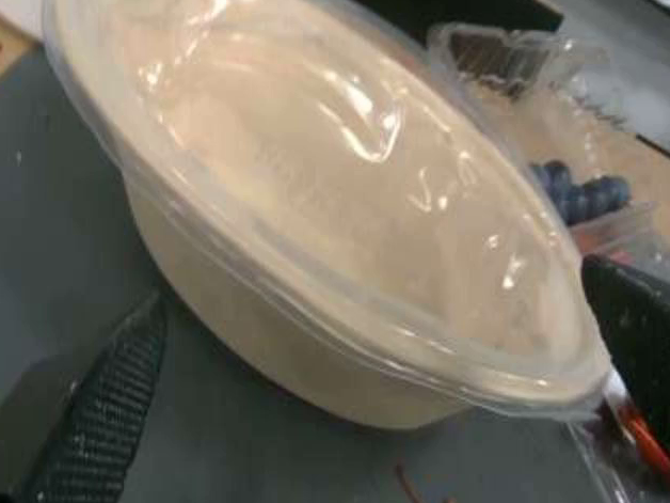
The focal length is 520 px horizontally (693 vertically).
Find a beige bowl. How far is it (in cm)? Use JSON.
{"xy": [318, 221], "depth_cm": 20.9}
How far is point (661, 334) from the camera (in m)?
0.097
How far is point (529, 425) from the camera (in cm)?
23.8
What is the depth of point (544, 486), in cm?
21.9
